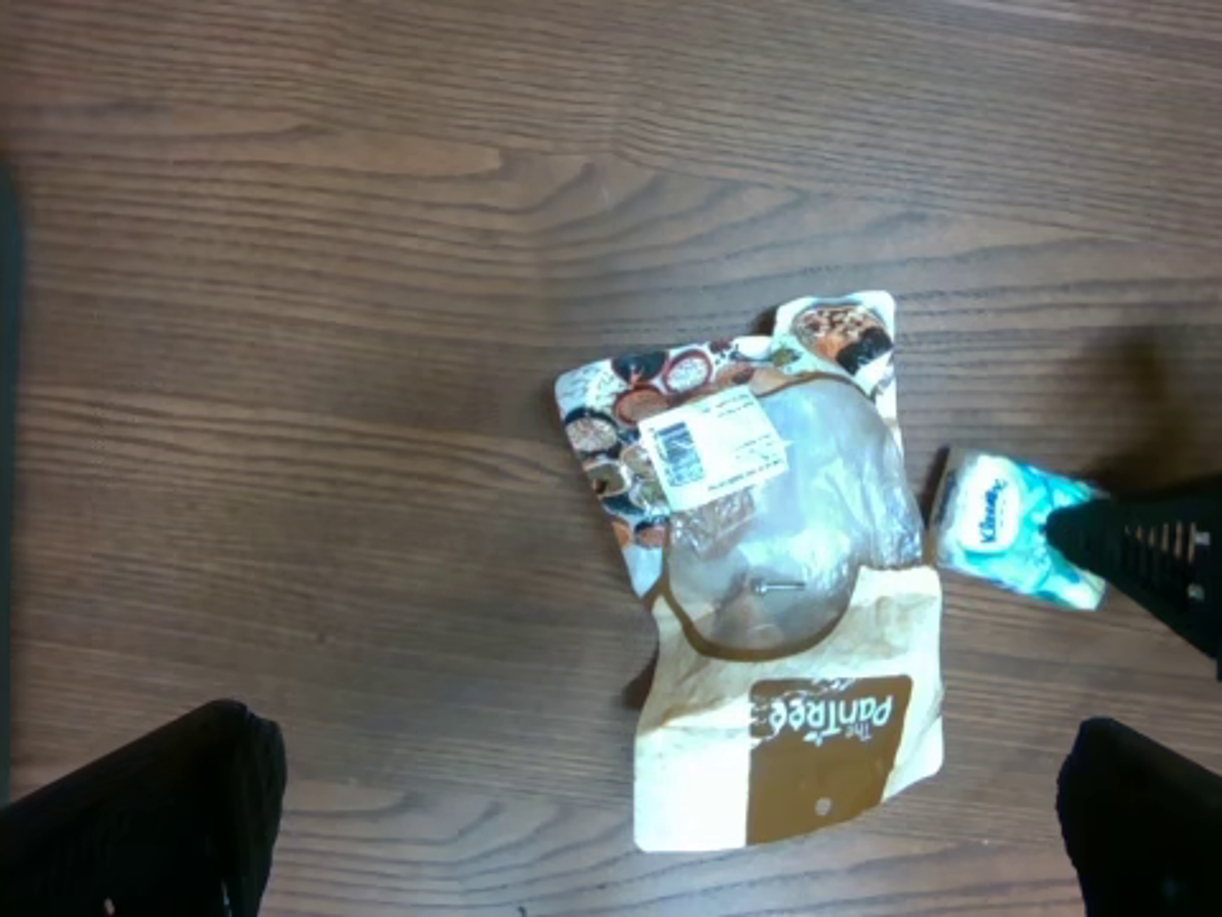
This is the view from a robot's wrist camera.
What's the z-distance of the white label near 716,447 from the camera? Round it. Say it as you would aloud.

Twelve inches.

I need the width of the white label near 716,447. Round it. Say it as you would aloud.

Two inches.

